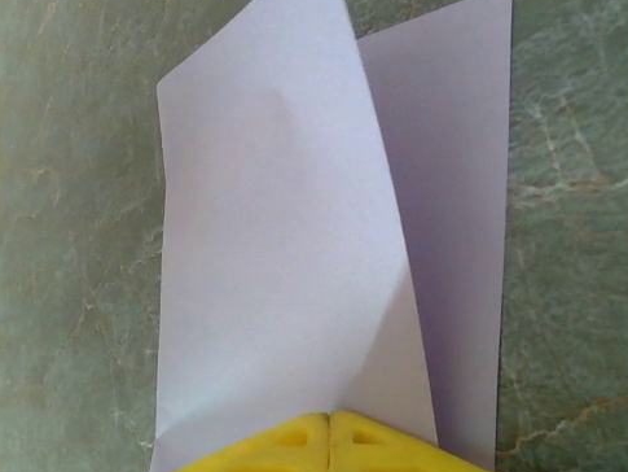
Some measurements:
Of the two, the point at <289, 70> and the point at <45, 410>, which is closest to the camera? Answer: the point at <289, 70>
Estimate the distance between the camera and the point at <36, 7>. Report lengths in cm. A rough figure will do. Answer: 29 centimetres
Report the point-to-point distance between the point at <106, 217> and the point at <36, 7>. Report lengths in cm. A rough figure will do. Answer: 17 centimetres
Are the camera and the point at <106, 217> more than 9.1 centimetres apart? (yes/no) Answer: yes
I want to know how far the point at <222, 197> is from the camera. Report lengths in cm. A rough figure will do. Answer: 13 centimetres
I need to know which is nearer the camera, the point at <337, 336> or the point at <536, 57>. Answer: the point at <536, 57>
